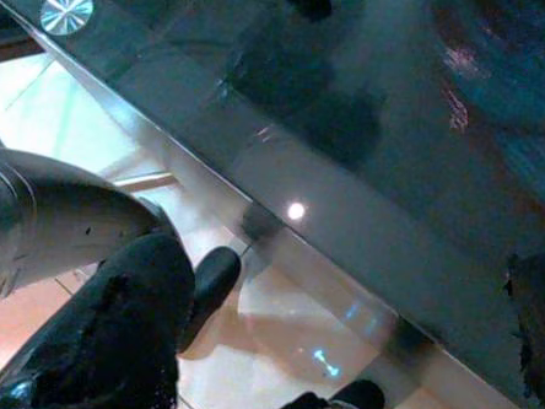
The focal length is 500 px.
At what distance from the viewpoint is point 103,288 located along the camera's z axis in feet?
0.25

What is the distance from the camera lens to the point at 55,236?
332 millimetres

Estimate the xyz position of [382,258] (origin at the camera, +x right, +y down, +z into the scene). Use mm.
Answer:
(45, 22, 197)

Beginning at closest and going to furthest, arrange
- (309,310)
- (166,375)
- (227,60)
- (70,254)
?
(166,375) → (227,60) → (70,254) → (309,310)

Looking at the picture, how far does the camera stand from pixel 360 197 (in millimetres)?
208

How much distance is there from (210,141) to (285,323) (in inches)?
20.84

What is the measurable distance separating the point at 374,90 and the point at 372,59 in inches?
0.65

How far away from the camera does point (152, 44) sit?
0.844ft

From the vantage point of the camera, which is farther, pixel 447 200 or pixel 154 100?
pixel 154 100

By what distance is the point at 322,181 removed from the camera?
0.21 meters

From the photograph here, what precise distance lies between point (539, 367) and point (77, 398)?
7.5 centimetres

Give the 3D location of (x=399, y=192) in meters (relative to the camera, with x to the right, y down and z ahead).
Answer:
(0.054, -0.005, 0.205)

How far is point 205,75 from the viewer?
0.24m

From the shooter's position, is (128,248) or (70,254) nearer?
(128,248)

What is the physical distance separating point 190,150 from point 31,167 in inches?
6.14

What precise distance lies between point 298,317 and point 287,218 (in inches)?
20.89

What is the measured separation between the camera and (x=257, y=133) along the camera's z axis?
22.8 centimetres

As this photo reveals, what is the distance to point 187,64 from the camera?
0.25 metres

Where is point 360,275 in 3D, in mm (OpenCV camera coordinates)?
(36, 29, 197)

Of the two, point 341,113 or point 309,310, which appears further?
point 309,310

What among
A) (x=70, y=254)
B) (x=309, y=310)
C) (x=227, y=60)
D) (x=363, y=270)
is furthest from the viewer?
(x=309, y=310)

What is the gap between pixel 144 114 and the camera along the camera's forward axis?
24.5cm

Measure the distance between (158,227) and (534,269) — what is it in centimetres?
42.4
